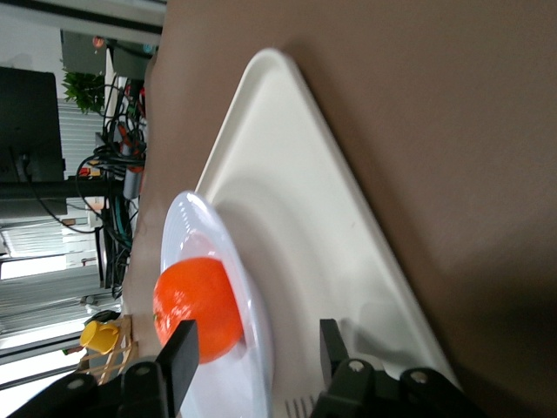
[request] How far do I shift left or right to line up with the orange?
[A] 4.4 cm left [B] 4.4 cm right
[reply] A
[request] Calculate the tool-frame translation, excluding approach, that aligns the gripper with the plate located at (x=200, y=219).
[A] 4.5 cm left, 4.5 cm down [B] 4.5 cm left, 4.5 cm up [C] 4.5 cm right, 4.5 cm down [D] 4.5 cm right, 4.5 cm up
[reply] B
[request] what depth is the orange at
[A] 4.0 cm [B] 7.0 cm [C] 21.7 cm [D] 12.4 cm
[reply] C
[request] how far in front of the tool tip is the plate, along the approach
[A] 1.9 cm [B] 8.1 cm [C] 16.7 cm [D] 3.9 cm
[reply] B
